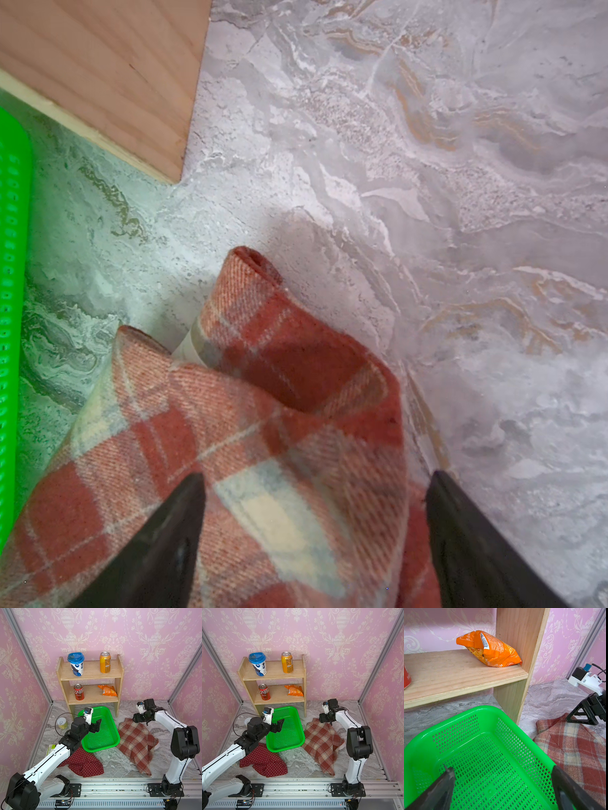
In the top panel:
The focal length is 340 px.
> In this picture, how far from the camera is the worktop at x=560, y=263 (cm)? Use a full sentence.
The camera is separated from the worktop at x=560, y=263 by 16.9 cm.
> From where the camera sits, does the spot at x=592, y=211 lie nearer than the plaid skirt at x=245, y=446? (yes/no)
no
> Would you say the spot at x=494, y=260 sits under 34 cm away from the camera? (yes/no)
yes
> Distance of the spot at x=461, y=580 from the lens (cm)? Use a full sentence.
In camera coordinates, the spot at x=461, y=580 has a depth of 7.8 cm.
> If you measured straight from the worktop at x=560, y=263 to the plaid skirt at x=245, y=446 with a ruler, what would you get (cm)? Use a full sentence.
The real-world distance between the worktop at x=560, y=263 and the plaid skirt at x=245, y=446 is approximately 17.3 cm.
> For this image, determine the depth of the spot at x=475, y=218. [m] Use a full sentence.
Along the camera's viewing axis, the spot at x=475, y=218 is 0.178 m out.
